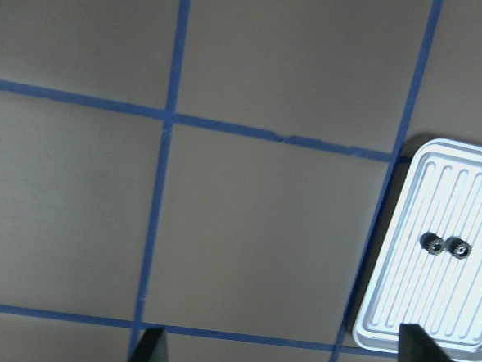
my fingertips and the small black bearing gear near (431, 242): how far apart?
33 centimetres
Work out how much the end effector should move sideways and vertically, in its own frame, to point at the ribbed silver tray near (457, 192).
22 centimetres to the right; 3 centimetres up
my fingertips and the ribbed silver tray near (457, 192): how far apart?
35 centimetres
